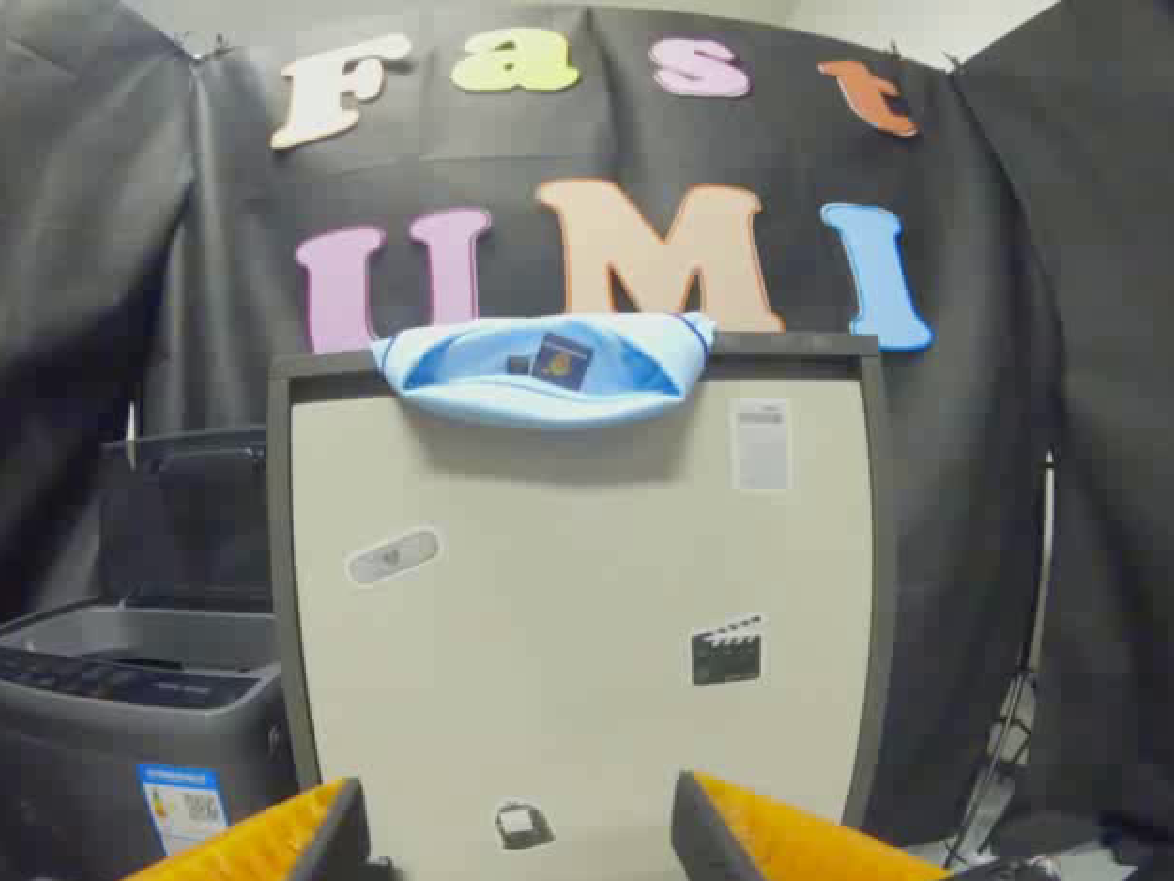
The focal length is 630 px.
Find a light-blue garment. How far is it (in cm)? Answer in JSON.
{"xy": [446, 364], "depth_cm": 30.6}
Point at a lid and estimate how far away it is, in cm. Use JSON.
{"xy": [182, 549], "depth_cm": 63.9}
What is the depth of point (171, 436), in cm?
62.0
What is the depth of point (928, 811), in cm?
81.4
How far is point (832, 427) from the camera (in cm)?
31.1
